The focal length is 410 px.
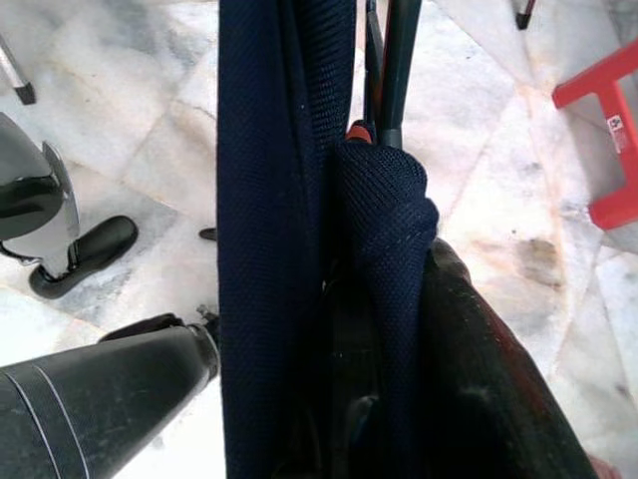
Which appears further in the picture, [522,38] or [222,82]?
[522,38]

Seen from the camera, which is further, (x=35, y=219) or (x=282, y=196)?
(x=35, y=219)

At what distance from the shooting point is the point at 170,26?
0.769 m

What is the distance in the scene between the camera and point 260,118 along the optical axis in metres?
0.065

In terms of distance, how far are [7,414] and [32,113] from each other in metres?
0.726

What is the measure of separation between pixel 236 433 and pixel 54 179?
0.365 metres

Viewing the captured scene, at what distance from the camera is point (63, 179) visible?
366 mm

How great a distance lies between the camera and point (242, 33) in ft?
0.206

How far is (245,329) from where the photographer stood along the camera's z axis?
62 millimetres

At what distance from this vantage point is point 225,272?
6.4 cm

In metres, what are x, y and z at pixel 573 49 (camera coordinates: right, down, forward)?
(0.568, -0.421, 0.899)

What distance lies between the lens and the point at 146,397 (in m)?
0.249

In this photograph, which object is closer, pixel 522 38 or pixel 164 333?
pixel 164 333

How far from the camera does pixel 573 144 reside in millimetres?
854

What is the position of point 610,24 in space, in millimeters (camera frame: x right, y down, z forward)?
(665, -487, 921)

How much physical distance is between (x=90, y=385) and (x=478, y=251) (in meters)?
0.718

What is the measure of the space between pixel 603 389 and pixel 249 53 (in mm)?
949
